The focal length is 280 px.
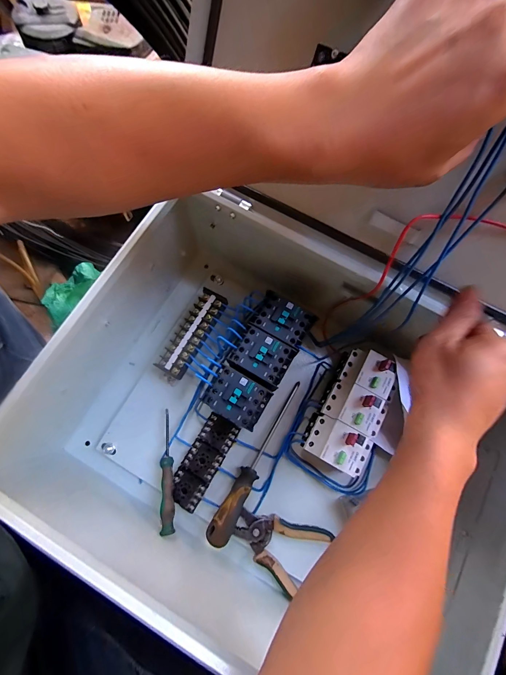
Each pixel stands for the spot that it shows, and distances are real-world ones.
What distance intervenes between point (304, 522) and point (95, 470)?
12.56 inches

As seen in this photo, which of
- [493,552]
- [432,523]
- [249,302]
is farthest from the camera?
[249,302]

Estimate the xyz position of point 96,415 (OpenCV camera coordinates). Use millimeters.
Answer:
(-254, 127, 453)

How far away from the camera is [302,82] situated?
0.496 ft

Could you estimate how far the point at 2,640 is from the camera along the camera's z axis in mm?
199

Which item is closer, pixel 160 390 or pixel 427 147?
pixel 427 147

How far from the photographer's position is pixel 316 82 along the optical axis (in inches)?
5.89

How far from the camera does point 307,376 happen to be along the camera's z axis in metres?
0.45

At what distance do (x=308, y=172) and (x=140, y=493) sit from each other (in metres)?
0.47

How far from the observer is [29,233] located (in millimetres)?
691

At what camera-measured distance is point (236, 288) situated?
49.4 cm

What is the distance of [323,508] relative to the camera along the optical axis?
400 mm

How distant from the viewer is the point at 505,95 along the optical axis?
5.27 inches

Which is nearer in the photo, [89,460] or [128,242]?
[128,242]

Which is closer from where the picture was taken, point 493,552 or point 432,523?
point 432,523

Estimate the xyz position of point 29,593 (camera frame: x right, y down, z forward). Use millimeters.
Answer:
(-190, 217, 237)

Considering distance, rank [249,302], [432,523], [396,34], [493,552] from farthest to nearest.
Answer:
[249,302] → [493,552] → [432,523] → [396,34]

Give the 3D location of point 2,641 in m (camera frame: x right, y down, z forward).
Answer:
(-0.179, 0.217, 0.199)

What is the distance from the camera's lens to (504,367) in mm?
212

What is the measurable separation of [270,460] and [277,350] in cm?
17.8

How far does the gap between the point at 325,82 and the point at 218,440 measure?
39.8 centimetres

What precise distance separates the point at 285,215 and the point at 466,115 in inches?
7.77

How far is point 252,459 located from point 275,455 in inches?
1.38
